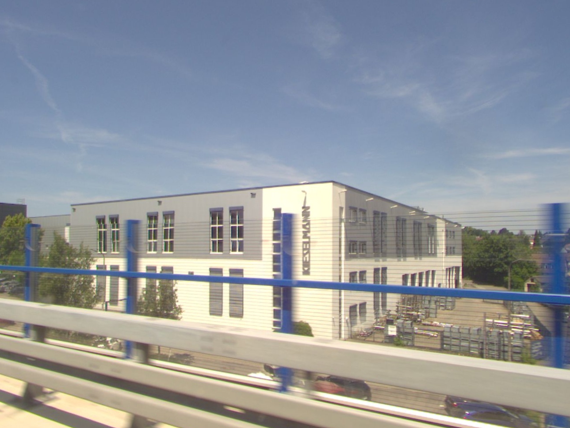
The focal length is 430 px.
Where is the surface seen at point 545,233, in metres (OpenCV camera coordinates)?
(1.69, 0.12, 2.90)

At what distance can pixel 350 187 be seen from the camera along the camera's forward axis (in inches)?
1938

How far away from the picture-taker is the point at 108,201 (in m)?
63.1

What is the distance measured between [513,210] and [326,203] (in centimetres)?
4223

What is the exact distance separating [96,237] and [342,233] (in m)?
38.3

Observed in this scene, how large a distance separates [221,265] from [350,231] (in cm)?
1569

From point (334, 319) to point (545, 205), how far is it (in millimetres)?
42842

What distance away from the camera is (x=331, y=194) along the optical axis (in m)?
44.9

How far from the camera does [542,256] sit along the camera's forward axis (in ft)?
9.47

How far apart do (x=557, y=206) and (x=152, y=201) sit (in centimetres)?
5883

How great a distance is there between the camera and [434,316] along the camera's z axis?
209 feet

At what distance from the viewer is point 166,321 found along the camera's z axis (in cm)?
3394

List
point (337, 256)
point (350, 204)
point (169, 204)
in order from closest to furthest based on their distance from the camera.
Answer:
point (337, 256) → point (350, 204) → point (169, 204)

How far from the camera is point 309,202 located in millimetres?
46154

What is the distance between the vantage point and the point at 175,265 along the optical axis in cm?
5527

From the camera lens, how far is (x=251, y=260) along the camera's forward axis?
4938 centimetres

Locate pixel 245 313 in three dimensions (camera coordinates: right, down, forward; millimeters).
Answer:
(-4524, 10965, 49291)

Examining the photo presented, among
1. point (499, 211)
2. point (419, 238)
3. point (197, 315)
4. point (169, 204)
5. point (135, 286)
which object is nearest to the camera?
point (499, 211)

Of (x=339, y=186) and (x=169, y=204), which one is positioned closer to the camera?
(x=339, y=186)

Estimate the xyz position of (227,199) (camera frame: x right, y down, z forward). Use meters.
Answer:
(-6.94, -1.65, 51.72)

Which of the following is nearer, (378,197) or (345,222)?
(345,222)

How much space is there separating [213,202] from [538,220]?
5105 centimetres

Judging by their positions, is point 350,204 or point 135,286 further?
point 350,204
